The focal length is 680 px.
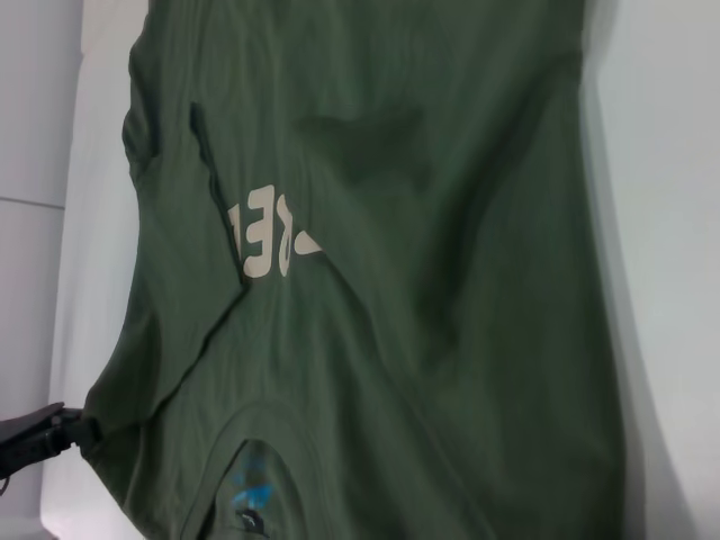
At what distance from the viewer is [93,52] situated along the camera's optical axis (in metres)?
0.852

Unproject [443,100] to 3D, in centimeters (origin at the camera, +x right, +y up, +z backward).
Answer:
(3.1, 6.9, -27.2)

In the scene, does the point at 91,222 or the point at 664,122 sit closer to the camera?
the point at 664,122

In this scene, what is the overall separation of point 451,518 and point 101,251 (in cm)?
58.9

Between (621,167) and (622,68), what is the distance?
0.103ft

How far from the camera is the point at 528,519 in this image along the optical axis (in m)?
0.214

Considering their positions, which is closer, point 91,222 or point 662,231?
point 662,231

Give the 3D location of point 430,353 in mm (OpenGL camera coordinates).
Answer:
(24, -30, -253)

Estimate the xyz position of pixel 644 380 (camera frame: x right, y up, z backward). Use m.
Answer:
(0.079, -0.031, -0.196)

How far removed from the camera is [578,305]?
0.212 meters

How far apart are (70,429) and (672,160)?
0.492 meters

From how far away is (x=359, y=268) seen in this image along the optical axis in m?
0.295

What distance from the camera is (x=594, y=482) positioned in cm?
20.2

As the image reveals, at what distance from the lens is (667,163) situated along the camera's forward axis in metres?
0.197

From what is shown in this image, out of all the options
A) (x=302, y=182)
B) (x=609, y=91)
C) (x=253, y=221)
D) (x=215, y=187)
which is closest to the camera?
(x=609, y=91)

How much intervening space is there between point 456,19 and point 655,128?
0.342 feet

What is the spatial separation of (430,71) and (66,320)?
69.2 centimetres

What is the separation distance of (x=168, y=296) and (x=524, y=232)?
34.5 cm

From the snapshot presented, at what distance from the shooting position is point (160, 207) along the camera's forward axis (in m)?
0.545

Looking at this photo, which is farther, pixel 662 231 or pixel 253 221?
pixel 253 221

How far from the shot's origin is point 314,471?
0.313 m

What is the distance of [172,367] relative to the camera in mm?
482

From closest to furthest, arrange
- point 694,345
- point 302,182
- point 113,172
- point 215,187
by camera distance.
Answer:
point 694,345 → point 302,182 → point 215,187 → point 113,172
